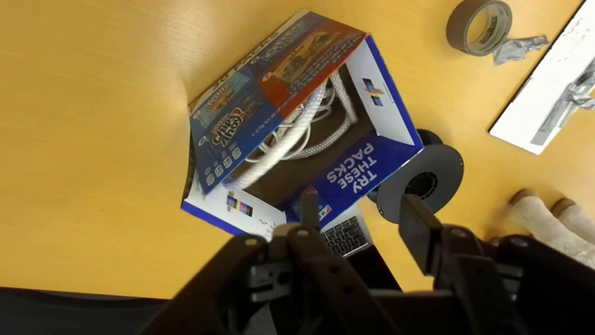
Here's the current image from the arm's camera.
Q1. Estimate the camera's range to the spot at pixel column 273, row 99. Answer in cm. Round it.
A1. ~36 cm

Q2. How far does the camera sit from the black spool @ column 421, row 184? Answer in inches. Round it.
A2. ~27 in

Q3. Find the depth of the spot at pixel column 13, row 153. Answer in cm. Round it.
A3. ~51 cm

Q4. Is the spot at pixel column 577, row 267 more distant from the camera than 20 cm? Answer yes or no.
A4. No

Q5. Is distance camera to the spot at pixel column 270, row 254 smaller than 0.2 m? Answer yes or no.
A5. Yes

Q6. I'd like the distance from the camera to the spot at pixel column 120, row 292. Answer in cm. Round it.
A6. ~71 cm

